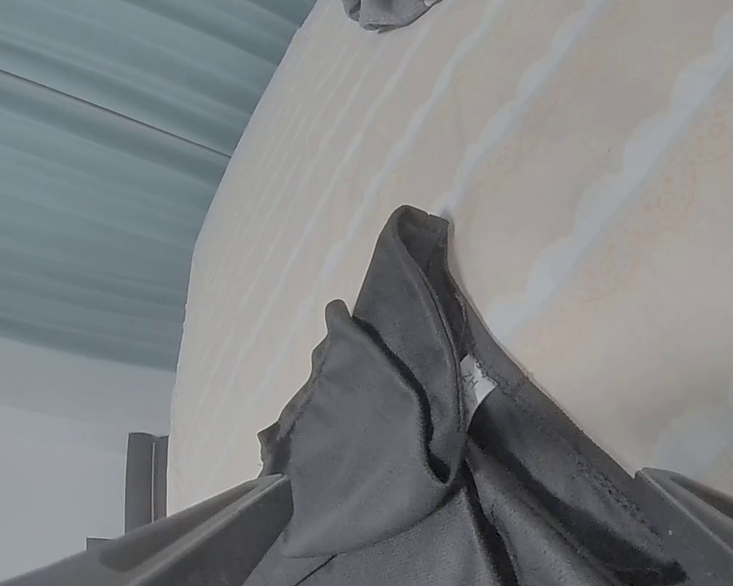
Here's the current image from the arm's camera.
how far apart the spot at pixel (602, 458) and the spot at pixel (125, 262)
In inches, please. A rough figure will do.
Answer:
~85 in
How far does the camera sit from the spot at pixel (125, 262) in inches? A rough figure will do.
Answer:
~71 in
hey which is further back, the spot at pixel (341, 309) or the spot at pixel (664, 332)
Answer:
the spot at pixel (341, 309)
